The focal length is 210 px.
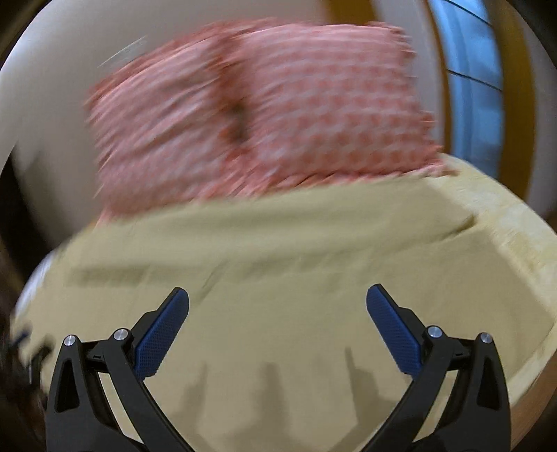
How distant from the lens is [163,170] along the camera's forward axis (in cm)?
42.8

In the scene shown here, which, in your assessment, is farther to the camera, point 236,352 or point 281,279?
point 281,279

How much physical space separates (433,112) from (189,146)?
0.717 m

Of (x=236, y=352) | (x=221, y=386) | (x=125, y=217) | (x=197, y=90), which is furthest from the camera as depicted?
(x=125, y=217)

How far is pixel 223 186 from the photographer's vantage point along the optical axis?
1.425ft

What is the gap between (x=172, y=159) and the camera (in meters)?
0.423

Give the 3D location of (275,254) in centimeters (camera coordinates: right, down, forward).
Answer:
(-0.3, 3.2, 25.0)

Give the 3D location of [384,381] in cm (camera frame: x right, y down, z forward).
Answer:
(7.5, 11.0, 10.9)

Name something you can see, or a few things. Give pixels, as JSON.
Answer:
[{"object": "window", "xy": [467, 80]}]

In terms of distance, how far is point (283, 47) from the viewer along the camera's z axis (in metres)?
0.323

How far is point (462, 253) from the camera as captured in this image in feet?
0.594

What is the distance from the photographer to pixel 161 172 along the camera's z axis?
1.409 ft

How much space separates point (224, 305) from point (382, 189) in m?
0.306

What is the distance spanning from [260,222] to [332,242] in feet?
0.369

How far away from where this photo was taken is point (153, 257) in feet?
0.923

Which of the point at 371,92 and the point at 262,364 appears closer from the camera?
the point at 262,364

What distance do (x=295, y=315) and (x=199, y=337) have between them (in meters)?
0.094

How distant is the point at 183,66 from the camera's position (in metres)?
0.364
